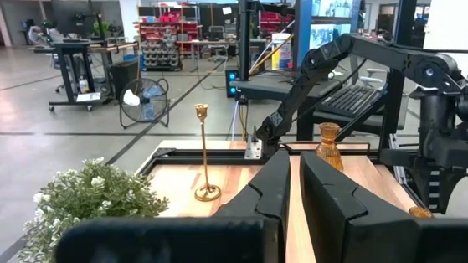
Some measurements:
Operator: teleop check: sideways distance from claw to the potted plant located at <95, 192>? Tell me briefly.
Robot: Best guess: 0.236 meters left.
Operator: The potted plant located at <95, 192>: still ahead of the fingertips after they advance 0.4 meters in the direction they face? Write 1 for yes and 0 for no.
Robot: 0
Operator: Looking at this wrist-camera photo, should the end effector go up or down to be pointed right at the potted plant located at <95, 192>? Answer in a sentence.
Robot: Head down to aim at the potted plant located at <95, 192>.
